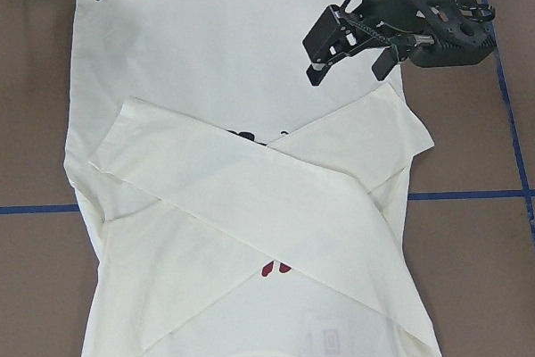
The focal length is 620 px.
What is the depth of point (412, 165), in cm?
86.5
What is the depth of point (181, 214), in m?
0.81
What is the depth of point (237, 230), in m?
0.81
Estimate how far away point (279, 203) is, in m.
0.83
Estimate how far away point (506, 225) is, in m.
0.84
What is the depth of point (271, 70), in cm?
91.6
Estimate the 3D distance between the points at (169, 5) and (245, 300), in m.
0.46
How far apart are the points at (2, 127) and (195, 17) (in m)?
0.32
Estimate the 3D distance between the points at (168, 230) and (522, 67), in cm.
58.4
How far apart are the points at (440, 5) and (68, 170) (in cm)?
54.3
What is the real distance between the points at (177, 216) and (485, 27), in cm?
46.1
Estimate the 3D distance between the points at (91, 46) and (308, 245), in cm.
43.8
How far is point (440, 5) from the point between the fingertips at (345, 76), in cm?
17.2
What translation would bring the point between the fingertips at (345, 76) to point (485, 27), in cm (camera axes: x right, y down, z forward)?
10.9, -3.2, -15.3
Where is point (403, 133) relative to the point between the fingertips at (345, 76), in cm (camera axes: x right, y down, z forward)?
10.1, 6.9, 17.5
